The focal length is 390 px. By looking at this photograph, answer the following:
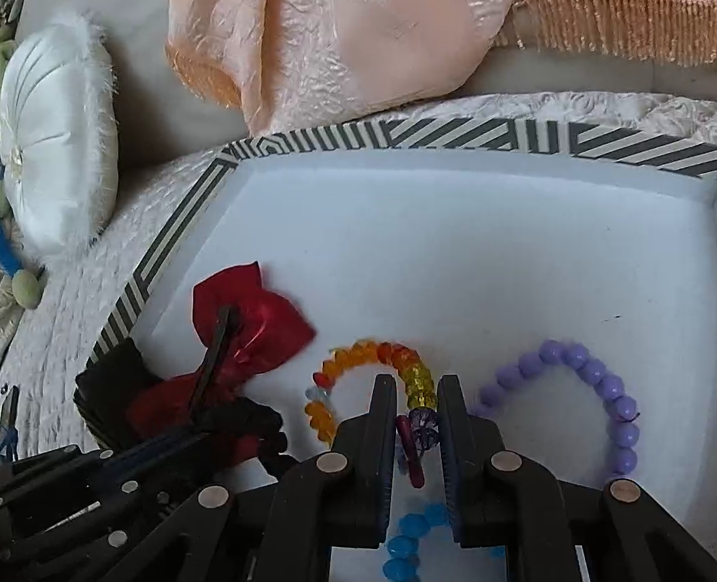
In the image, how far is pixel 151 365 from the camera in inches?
9.18

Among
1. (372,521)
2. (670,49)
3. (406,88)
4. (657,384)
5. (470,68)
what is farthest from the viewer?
(406,88)

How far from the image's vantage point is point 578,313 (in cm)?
13.4

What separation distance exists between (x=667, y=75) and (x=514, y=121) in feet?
0.471

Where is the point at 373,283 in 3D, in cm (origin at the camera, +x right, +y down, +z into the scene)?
(0.7, -0.4, 18.7)

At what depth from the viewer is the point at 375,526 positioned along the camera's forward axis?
0.216 feet

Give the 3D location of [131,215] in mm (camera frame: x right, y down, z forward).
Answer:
(-292, -94, 423)

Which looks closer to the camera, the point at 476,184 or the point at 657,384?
the point at 657,384

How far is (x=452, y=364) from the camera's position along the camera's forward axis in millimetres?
148

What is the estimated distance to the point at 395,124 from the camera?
0.643 feet

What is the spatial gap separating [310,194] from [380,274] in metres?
0.095

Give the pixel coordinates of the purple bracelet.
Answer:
[592, 377]

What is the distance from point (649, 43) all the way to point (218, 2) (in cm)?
32.0

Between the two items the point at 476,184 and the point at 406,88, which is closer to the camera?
the point at 476,184

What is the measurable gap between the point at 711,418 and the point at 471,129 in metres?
0.168

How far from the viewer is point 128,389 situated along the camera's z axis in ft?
0.614

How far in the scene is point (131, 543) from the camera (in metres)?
0.083

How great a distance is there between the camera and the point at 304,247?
0.224 metres

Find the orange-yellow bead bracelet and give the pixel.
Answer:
(370, 359)
